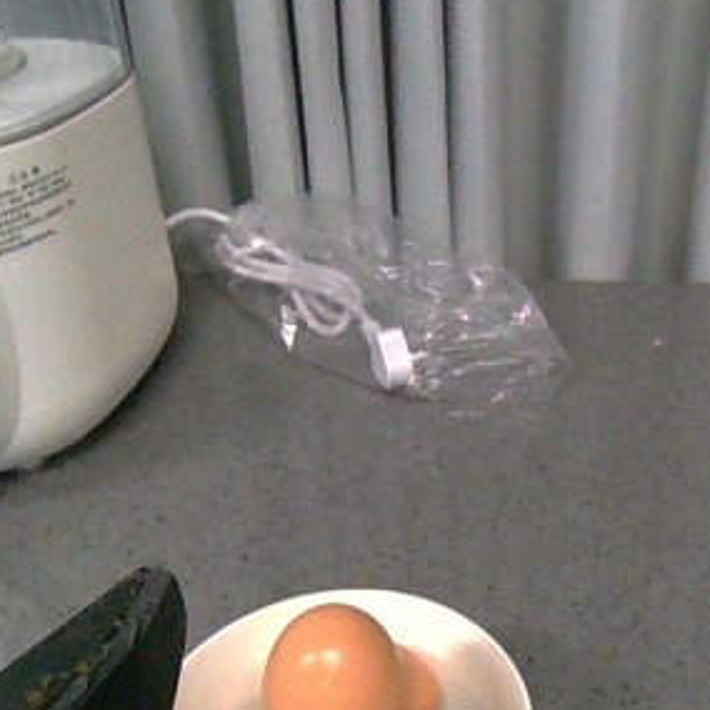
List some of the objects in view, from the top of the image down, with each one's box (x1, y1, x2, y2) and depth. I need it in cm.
clear plastic bag: [170, 198, 570, 410]; 59.5 cm
white power cord: [165, 208, 412, 390]; 59.8 cm

